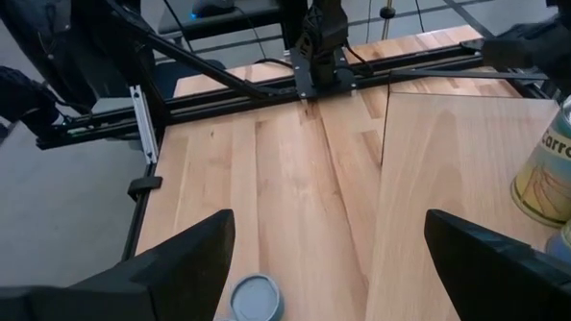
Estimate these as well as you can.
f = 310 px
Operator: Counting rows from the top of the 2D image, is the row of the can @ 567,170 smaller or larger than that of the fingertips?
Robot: Smaller
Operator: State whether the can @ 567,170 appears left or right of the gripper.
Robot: Right
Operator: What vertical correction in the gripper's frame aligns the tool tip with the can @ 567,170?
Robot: Down: 2.9 cm
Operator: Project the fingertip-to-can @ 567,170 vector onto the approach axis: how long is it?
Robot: 12.3 cm
